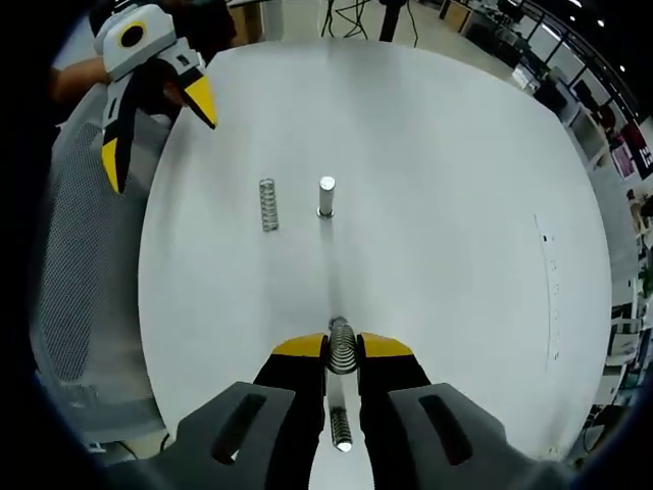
[request] What is the depth value of the surface at (264, 149)? Answer in m.
[reply] Approx. 0.224 m.
[request] Which of the surface at (316, 114) and the spring at (344, 356) is at the front, depth-wise?
[reply] The spring at (344, 356).
[request] In terms of depth, which comes first from the camera: the surface at (373, 114) or the surface at (182, 389)?
[reply] The surface at (182, 389).
[request] the depth at the surface at (209, 309)? Answer in m.
[reply] Approx. 0.174 m.
[request] What's the depth of the surface at (509, 298) in this frame? Answer in m.
[reply] Approx. 0.197 m.
